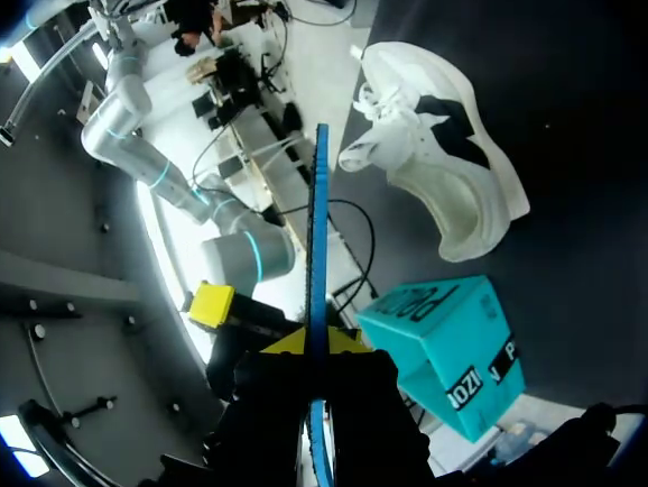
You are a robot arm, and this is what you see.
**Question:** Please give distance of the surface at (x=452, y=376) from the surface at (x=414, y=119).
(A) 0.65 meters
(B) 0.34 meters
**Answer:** (B) 0.34 meters

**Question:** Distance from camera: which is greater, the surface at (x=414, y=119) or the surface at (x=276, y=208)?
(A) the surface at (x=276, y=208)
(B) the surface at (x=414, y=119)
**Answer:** (A) the surface at (x=276, y=208)

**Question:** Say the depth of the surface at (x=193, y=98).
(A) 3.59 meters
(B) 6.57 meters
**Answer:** (A) 3.59 meters

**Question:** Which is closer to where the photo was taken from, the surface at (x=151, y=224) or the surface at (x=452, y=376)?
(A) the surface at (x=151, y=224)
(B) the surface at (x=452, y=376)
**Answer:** (B) the surface at (x=452, y=376)

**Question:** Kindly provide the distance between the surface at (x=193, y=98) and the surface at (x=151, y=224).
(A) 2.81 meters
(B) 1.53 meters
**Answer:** (A) 2.81 meters

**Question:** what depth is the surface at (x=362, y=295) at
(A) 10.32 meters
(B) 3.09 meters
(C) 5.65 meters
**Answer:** (B) 3.09 meters

